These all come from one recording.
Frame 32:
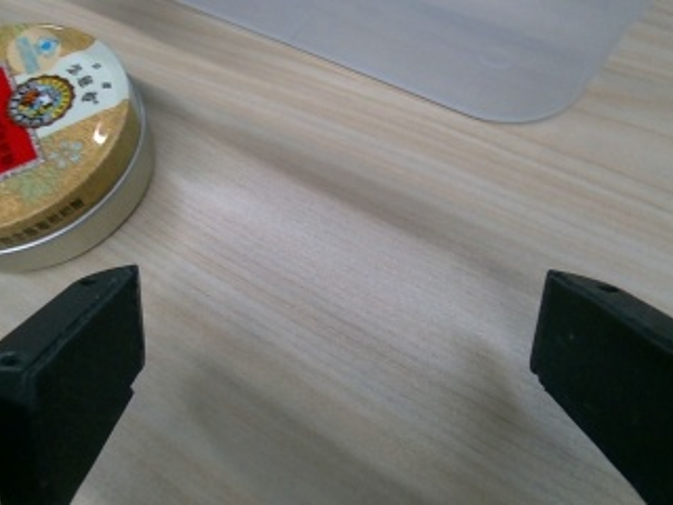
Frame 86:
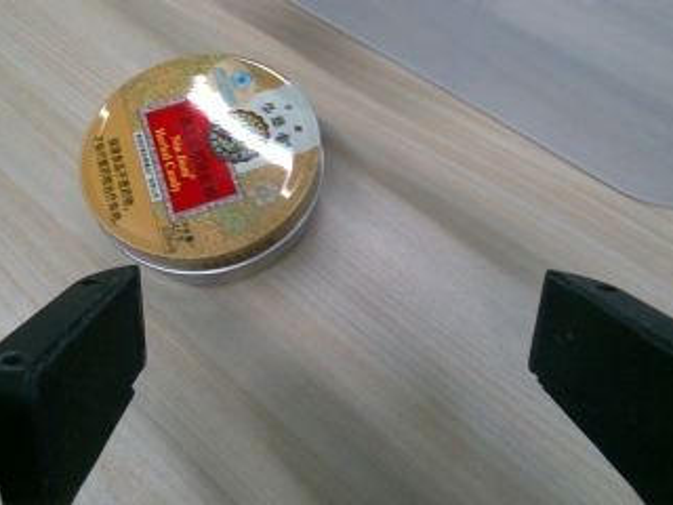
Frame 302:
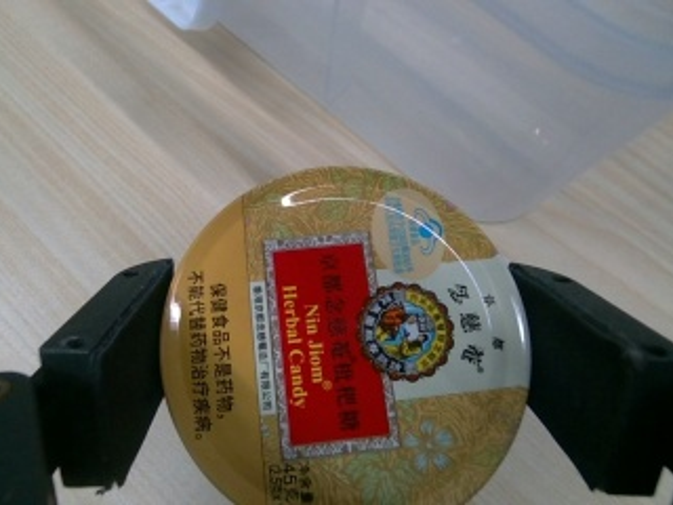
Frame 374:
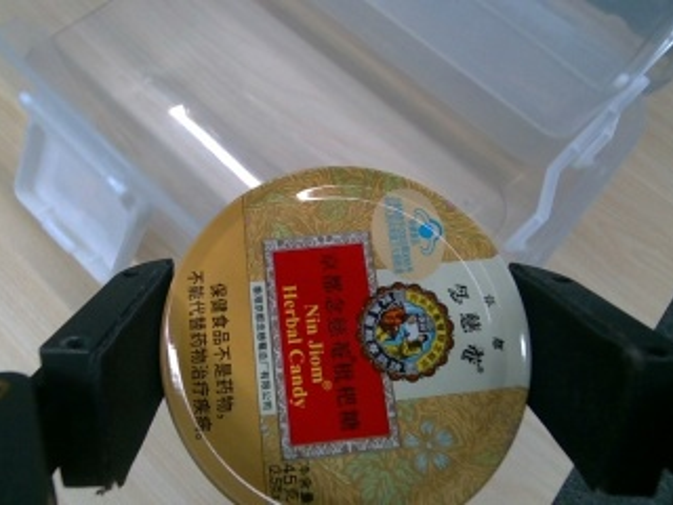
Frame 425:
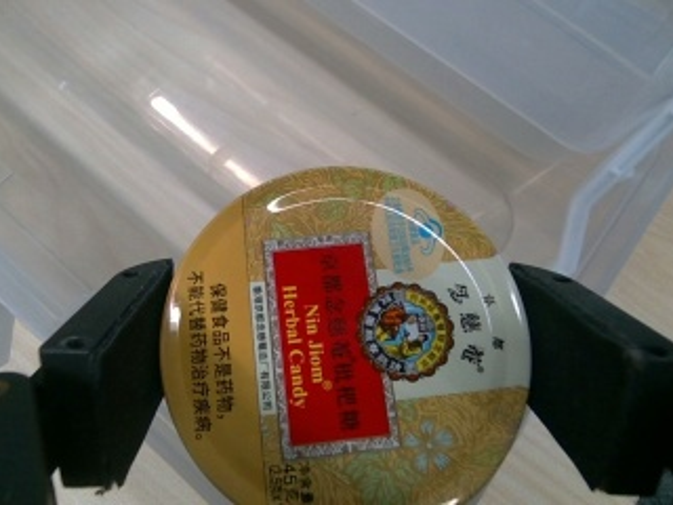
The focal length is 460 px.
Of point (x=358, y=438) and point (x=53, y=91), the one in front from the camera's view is point (x=358, y=438).
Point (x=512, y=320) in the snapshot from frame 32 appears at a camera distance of 4.7 inches.
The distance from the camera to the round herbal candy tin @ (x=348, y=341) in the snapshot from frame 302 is 3.1 inches.
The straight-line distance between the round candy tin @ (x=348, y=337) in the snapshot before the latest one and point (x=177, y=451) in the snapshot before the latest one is 7.3 inches.
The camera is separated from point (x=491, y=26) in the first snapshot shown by 6.5 inches.
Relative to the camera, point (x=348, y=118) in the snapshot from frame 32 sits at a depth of 5.7 inches.
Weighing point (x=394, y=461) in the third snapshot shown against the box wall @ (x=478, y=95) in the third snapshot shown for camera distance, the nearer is point (x=394, y=461) in the third snapshot shown.
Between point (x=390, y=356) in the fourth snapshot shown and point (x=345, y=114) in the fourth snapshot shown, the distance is 10.1 inches.
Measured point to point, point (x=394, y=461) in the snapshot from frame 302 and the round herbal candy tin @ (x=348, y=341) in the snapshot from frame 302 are 0.8 inches apart.
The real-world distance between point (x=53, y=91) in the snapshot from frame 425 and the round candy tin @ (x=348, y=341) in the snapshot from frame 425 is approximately 9.4 inches.
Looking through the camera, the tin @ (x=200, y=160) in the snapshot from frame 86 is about 5.0 inches away.
